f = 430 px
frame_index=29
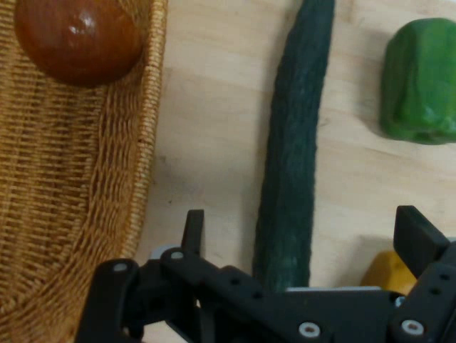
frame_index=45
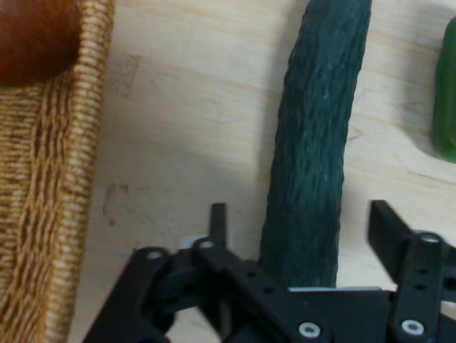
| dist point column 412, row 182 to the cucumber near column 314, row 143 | 7.1 cm |
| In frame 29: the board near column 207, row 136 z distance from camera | 32.3 cm |
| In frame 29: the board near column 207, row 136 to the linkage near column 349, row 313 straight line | 22.9 cm |
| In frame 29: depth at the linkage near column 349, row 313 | 10.7 cm |
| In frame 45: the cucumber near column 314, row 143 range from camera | 20.6 cm |
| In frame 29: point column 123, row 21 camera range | 26.6 cm |
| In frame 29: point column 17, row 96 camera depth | 30.9 cm |
